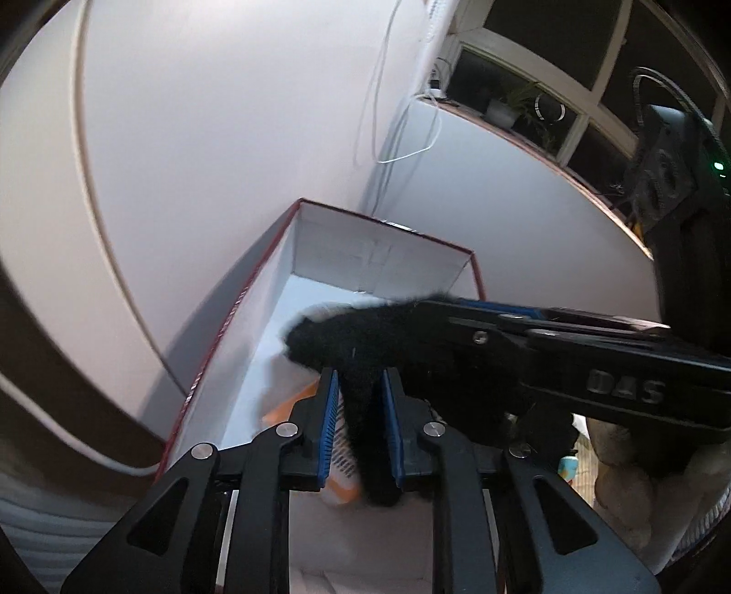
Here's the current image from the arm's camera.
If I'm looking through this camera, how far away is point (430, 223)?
Around 678 mm.

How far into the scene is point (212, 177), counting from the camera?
It's 124 mm away.

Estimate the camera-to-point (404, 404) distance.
I'd say 90 mm.

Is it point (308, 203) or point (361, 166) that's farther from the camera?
The more distant is point (361, 166).

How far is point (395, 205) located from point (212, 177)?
Around 602 mm, point to point.

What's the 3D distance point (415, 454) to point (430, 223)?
Close to 675 mm.

